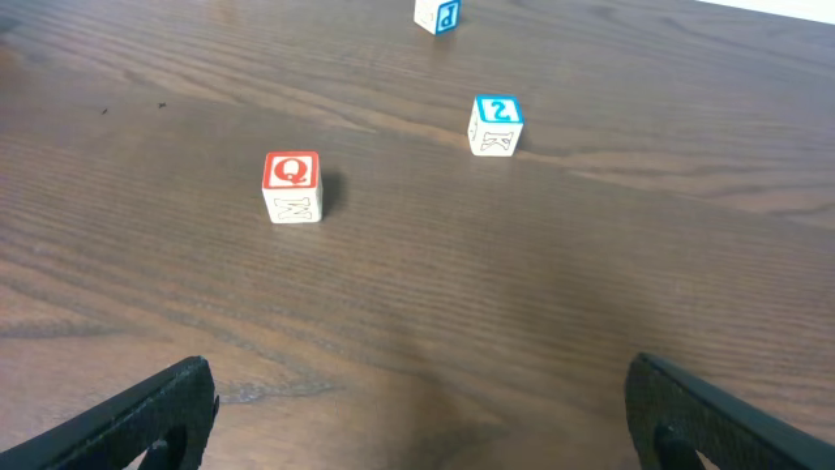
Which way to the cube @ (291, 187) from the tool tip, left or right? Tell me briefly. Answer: Left for the cube @ (291, 187).
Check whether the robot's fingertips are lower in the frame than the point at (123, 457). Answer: No.
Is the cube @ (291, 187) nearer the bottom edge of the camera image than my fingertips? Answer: No.
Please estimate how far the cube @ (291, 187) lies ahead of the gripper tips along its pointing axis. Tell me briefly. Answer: 0.151 m in the pointing direction.
